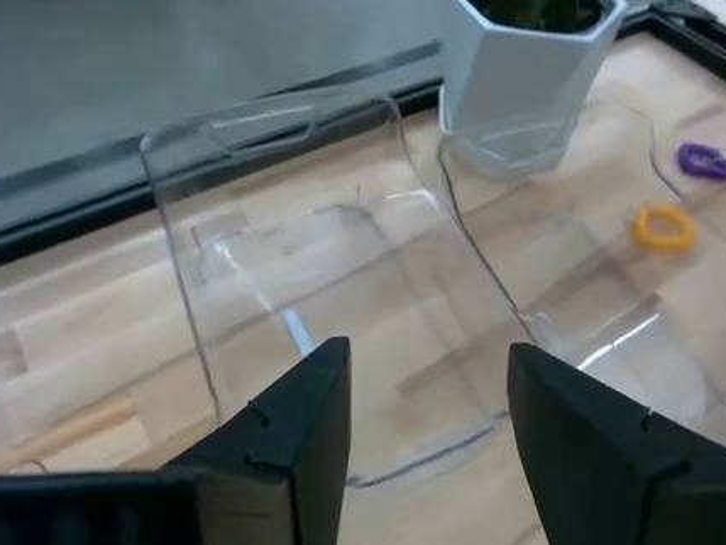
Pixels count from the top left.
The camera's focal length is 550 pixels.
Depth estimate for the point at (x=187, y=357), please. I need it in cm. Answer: 36.7 centimetres.
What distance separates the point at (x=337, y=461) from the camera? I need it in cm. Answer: 8.7 centimetres.
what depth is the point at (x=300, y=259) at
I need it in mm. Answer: 422 millimetres.
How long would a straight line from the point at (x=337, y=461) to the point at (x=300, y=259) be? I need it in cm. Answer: 34.0 centimetres.
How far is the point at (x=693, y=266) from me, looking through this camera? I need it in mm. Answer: 444 millimetres.
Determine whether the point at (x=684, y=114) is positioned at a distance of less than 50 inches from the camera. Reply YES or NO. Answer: YES.
